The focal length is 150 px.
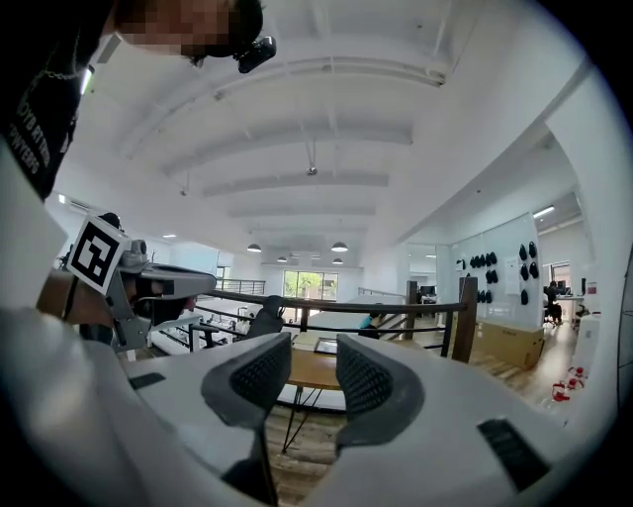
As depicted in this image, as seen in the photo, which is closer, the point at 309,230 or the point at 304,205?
the point at 304,205

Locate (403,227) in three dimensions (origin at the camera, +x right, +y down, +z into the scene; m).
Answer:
(1.712, -0.630, 2.675)

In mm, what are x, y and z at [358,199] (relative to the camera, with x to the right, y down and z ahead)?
(1299, -1823, 4302)

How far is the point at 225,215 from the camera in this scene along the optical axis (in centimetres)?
509.5

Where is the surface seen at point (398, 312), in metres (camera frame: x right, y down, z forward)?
(0.715, 0.462, 1.172)

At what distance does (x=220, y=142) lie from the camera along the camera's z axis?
7.404 ft

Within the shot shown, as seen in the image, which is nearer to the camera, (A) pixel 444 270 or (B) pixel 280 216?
(A) pixel 444 270

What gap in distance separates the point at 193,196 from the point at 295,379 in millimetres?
5623

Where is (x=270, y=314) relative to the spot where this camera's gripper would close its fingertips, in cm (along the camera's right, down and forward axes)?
(-34.9, 37.9, 100.4)

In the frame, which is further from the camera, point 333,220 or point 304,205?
point 333,220

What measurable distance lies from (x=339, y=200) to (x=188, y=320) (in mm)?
4524

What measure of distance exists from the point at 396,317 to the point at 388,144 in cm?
311.1

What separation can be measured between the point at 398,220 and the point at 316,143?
89.67 inches

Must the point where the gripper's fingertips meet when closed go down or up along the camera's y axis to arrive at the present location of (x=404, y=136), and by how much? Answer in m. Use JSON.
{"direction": "up", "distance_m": 2.168}

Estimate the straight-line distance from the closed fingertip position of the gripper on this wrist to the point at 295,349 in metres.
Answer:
0.985

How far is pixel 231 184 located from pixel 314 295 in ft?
17.617

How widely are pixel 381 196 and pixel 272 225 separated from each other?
421.7 cm

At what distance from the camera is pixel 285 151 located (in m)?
2.701

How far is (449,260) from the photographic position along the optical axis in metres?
3.427

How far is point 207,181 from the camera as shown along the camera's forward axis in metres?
3.484

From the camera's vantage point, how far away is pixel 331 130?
82.88 inches

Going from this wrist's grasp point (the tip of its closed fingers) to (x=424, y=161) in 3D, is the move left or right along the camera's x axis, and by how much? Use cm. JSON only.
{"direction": "right", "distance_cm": 161.0}

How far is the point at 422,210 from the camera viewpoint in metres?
1.926

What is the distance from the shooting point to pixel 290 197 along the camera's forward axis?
14.239 feet

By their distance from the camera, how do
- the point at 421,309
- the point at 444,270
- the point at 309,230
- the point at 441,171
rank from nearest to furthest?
the point at 421,309, the point at 441,171, the point at 444,270, the point at 309,230

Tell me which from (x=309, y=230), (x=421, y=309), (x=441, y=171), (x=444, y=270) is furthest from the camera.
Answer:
(x=309, y=230)

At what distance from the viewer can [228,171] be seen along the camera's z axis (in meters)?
3.216
